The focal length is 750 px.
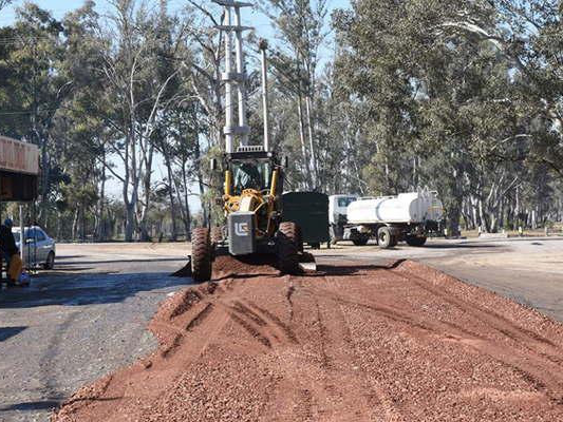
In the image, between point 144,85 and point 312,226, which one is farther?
point 144,85

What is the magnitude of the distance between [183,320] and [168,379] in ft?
13.0

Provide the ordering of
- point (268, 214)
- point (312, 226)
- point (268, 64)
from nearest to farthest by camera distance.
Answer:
1. point (268, 214)
2. point (312, 226)
3. point (268, 64)

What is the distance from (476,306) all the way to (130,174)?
176ft

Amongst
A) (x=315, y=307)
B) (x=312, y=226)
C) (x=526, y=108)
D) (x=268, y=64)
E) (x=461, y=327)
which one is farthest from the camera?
(x=268, y=64)

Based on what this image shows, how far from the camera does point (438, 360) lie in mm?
8211

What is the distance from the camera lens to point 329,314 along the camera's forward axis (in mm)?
11800

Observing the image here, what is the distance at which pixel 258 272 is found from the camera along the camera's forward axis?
63.2 feet

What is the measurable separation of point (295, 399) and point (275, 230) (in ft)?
42.4

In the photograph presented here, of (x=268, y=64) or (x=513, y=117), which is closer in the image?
(x=513, y=117)

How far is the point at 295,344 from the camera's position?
9269 millimetres

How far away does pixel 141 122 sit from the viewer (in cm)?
6578

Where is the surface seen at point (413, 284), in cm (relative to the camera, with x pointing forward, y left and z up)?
(1676, -296, -164)

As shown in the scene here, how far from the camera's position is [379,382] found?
7236 millimetres

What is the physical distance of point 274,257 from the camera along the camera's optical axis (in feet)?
64.7

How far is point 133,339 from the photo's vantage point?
33.2 feet

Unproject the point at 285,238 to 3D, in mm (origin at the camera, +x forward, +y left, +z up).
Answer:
(18144, -102, -681)

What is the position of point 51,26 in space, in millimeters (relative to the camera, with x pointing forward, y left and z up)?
(59507, 18435, 14757)

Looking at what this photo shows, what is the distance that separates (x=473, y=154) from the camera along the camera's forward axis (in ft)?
87.1

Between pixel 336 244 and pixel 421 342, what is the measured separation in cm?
3445

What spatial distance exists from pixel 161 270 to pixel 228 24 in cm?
2454

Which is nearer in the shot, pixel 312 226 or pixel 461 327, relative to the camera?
pixel 461 327

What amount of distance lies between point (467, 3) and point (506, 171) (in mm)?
43540
